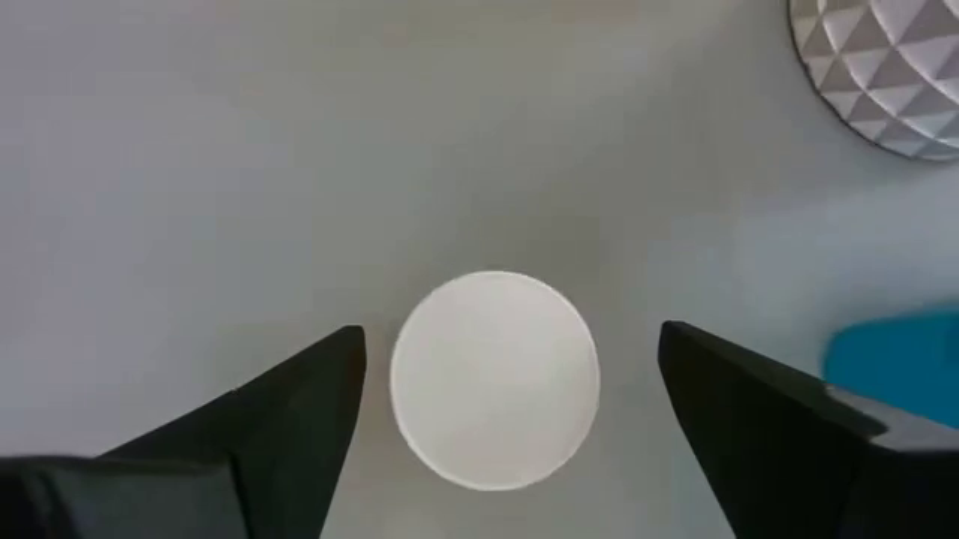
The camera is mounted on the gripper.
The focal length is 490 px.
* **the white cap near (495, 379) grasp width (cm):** 4.3
